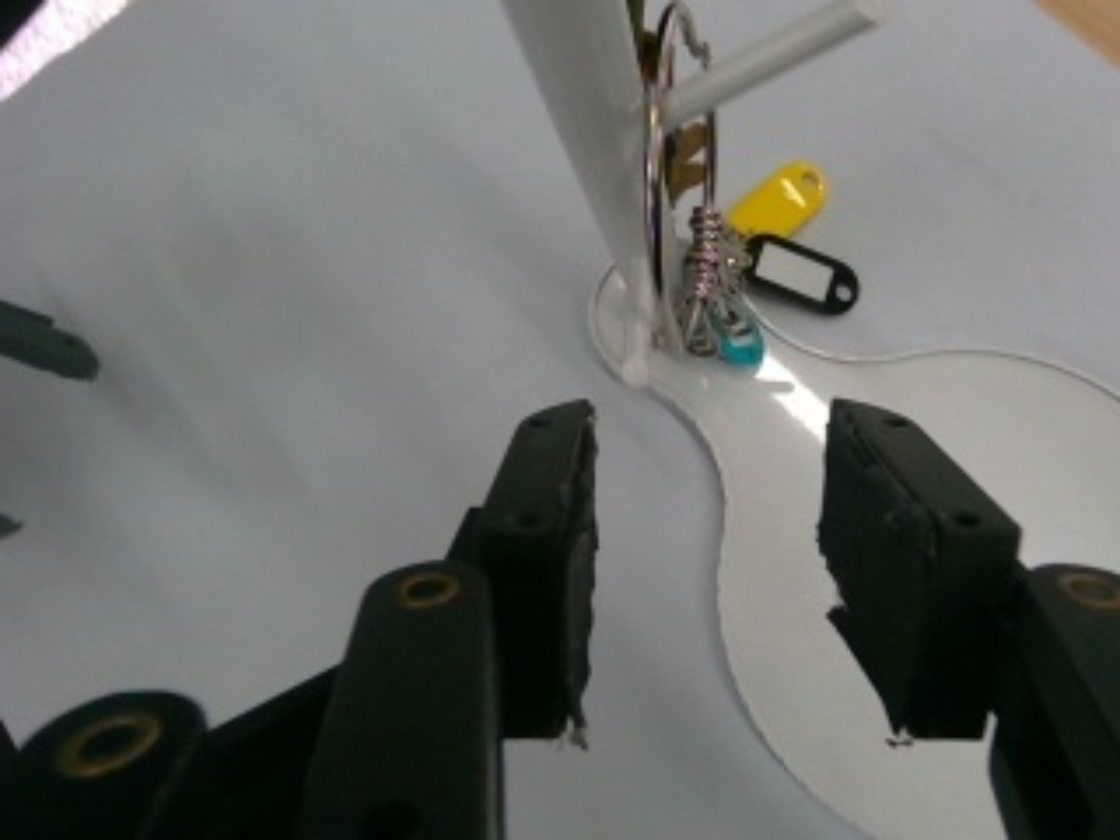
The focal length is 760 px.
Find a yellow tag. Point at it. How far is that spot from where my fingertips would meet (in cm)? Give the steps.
Where the fingertips would meet: at (705, 478), depth ≈ 11.2 cm
Yellow tag: at (778, 208), depth ≈ 29.0 cm
Ahead = object depth - fingertip depth = 29.0 - 11.2 = 17.8 cm
Right of the fingertips ≈ 4.2 cm
Down from the fingertips ≈ -9.0 cm
Total distance = √(ahead² + right² + down²) = √(17.8² + 4.2² + (-9.0)²) = 20.4 cm
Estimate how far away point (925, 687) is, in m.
0.079
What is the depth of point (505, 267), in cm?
31.3
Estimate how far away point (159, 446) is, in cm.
32.2
